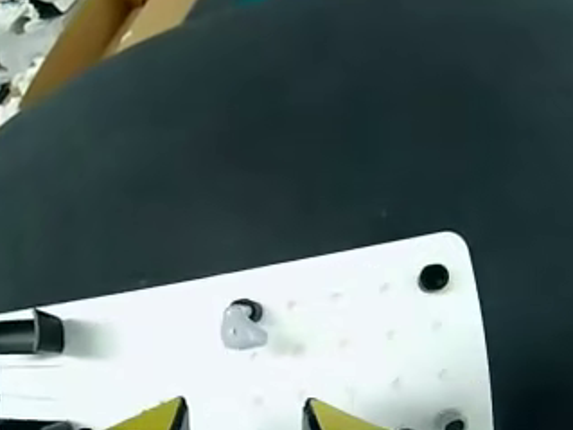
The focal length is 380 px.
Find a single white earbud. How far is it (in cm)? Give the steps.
Pixel: (243, 328)
Edge pixels: (237, 302), (246, 348)
Apparent size = sqrt((246 - 237)**2 + (348 - 302)**2) = 47 px
Actual size ~ 1.7 cm
Distance from the camera = focal length * actual size / apparent size = 380 * 1.7 / 47 = 13.7 cm
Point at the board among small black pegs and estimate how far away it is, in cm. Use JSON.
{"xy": [433, 277], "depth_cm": 13.8}
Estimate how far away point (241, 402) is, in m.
0.161
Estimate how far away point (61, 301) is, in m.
0.218
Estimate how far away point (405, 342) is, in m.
0.144
